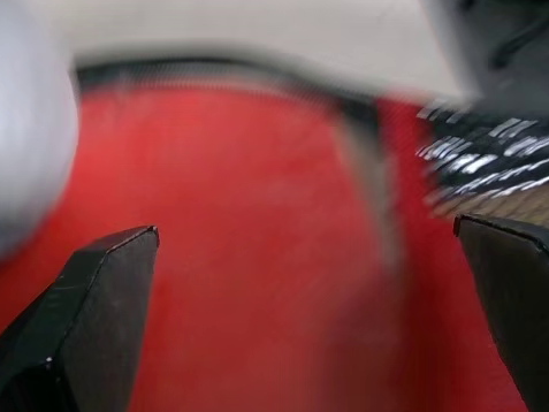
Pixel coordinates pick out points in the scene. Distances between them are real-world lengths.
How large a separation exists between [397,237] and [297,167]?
4.1 centimetres

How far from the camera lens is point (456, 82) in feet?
0.662

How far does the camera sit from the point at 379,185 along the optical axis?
154mm

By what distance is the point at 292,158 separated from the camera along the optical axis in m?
0.160

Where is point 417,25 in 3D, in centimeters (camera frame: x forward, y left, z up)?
(22.7, -7.3, 9.2)

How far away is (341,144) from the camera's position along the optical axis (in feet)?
0.541

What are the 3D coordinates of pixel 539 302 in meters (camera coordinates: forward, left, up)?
(0.076, -0.044, -0.016)

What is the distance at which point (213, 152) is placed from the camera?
0.515ft

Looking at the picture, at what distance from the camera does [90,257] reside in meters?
0.077

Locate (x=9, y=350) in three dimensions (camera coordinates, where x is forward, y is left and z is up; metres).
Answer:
(0.060, 0.035, -0.019)

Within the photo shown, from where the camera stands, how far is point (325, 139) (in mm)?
166

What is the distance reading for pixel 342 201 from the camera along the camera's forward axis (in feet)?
0.495

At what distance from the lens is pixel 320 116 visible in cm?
17.2

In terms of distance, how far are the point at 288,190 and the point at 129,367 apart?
0.273ft
